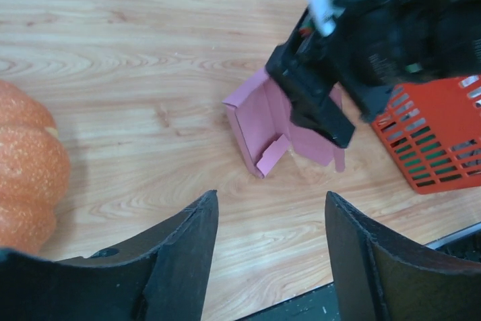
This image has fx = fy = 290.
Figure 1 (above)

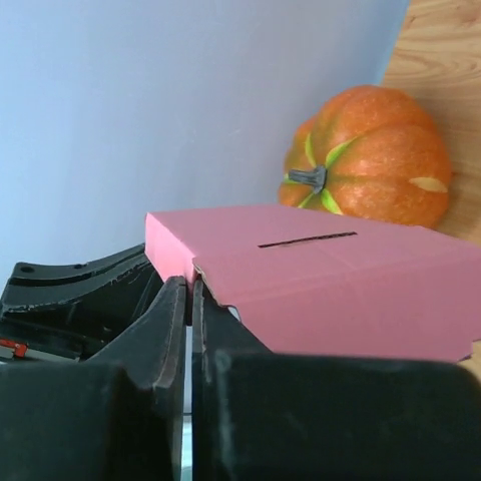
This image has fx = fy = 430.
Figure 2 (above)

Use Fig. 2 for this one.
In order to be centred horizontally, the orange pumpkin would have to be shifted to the left.
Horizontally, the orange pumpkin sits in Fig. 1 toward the left.
